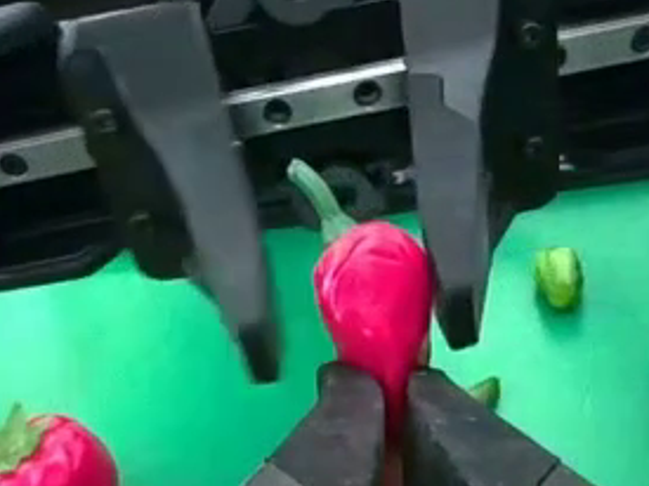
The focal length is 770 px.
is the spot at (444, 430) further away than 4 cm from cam Yes
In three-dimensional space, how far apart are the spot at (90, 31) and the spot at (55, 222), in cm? Roughly 6.0 cm
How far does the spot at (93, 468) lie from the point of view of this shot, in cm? Roughly 34.2 cm
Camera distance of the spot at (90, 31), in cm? Roughly 14.4 cm
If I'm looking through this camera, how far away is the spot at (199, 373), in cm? Roughly 45.2 cm
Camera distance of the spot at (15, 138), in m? Roughly 0.169 m
